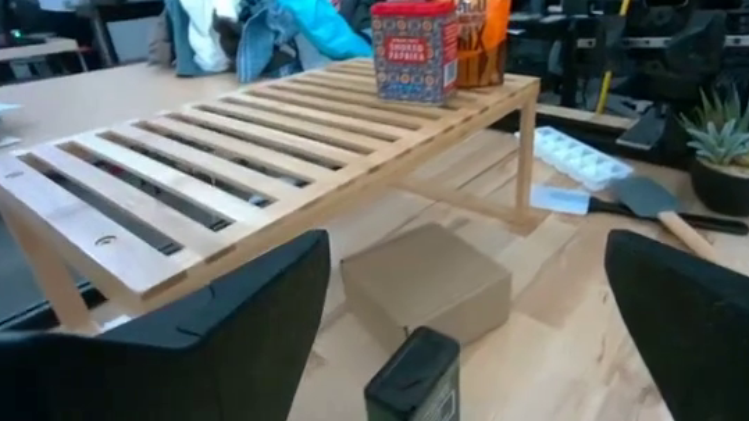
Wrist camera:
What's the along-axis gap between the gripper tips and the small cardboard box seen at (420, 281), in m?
0.227 meters ahead.

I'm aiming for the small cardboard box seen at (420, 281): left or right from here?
Left for the small cardboard box seen at (420, 281).

